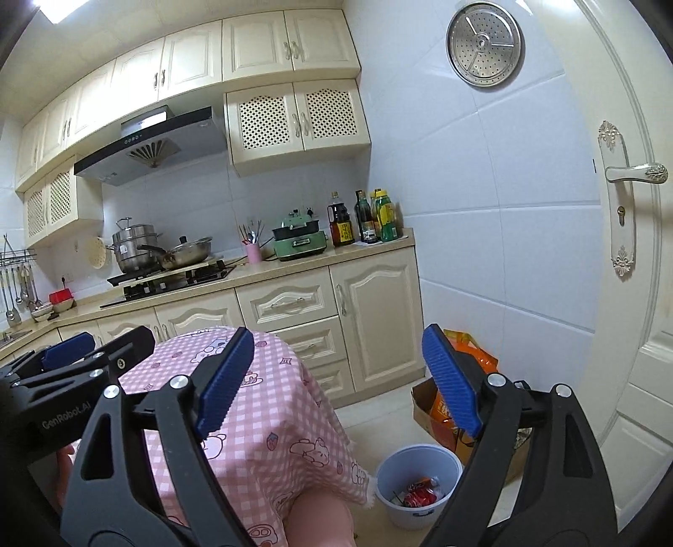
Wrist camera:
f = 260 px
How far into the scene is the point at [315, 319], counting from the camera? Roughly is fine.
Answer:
111 centimeters.
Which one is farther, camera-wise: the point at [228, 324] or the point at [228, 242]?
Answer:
The point at [228, 242].
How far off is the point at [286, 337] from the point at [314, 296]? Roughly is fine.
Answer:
22 centimeters.
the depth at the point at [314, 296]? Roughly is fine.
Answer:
110 centimeters.
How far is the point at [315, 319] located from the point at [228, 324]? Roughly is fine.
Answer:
38 centimeters.
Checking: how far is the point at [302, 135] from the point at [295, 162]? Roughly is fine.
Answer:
23 centimeters.
